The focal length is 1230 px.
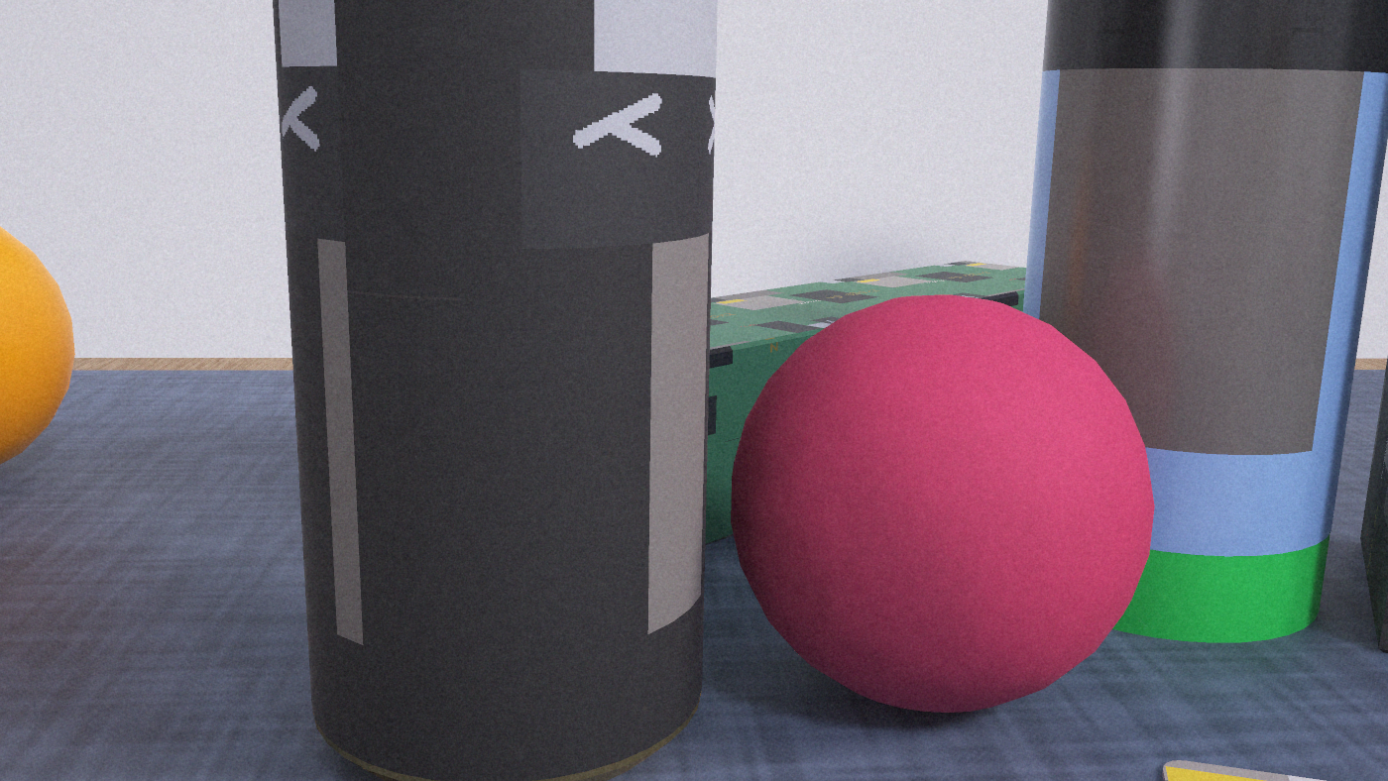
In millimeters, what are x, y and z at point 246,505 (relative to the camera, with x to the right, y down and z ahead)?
(-94, 24, 258)

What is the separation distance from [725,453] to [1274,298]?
10.0 cm

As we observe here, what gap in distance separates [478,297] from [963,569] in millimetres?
65

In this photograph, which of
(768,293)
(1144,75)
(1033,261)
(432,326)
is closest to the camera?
(432,326)

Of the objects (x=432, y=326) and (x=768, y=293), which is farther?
(x=768, y=293)

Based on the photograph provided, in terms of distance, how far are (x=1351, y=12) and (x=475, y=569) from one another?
0.148m

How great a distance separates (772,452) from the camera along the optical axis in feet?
0.527

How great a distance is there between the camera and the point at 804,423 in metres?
0.158

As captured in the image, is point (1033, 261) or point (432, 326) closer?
point (432, 326)

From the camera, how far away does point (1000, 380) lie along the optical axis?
152 millimetres

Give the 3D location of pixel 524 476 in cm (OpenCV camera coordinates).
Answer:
(-1.9, 1.0, 13.8)

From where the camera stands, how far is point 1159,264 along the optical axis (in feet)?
0.623

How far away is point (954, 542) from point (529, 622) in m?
0.051

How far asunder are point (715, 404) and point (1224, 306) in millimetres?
91

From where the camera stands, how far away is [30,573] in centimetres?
21.9

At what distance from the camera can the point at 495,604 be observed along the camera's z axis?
0.461 feet

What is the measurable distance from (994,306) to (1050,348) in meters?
0.011

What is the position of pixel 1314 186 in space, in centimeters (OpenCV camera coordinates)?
(9.3, -3.1, 18.4)

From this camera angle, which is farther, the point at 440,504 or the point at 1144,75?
the point at 1144,75

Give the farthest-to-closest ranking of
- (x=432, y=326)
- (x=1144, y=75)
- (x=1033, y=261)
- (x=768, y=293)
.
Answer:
(x=768, y=293) → (x=1033, y=261) → (x=1144, y=75) → (x=432, y=326)

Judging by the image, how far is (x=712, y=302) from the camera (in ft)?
0.938

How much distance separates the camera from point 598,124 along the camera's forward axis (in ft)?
0.433

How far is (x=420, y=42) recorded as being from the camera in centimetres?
12.7
